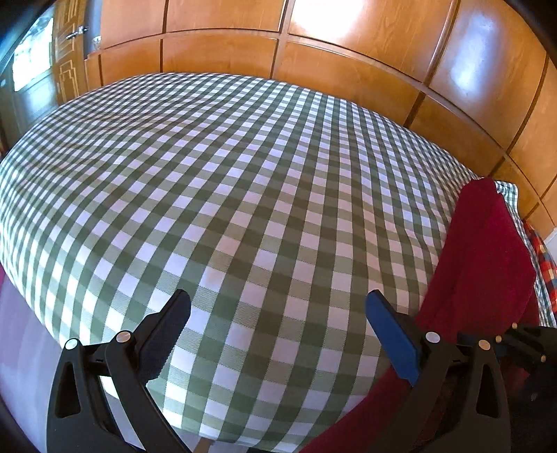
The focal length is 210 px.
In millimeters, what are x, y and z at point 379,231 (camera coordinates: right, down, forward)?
(98, -1, 195)

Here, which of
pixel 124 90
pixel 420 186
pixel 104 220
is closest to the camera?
pixel 104 220

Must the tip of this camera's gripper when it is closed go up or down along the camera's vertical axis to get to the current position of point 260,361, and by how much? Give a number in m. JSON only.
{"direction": "down", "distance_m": 0.042}

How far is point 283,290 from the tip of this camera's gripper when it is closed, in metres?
0.012

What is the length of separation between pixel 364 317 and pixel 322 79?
1.817 ft

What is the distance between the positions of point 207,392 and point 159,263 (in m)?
0.092

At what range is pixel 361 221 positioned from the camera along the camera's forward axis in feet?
0.648

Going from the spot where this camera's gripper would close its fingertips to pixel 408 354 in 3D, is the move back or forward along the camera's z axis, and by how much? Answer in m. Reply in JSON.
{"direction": "back", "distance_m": 0.070}

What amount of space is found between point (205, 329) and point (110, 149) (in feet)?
0.838

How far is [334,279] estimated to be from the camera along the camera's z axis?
0.502 feet

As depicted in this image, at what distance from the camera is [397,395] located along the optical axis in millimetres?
103

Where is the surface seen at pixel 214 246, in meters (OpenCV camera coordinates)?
(-0.047, 0.010, 0.152)

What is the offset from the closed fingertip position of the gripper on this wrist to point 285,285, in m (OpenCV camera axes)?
(0.005, 0.001, 0.013)

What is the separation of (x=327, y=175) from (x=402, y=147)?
22.8 centimetres

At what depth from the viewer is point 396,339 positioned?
7.2cm

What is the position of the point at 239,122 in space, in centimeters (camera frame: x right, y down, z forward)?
(-5.6, -15.7, 27.5)

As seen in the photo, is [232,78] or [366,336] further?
[232,78]

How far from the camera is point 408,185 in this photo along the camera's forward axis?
0.862 feet

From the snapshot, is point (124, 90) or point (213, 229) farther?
point (124, 90)

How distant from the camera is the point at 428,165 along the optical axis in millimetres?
321

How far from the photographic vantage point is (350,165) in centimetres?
25.5

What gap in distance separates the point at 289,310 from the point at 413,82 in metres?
0.601

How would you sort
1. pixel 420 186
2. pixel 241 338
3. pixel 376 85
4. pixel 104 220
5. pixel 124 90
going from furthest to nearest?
pixel 376 85 → pixel 124 90 → pixel 420 186 → pixel 104 220 → pixel 241 338

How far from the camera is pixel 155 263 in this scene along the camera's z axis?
5.27 inches

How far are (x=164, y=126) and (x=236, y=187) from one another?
0.558ft

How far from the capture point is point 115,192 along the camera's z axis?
164 millimetres

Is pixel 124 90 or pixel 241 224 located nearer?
pixel 241 224
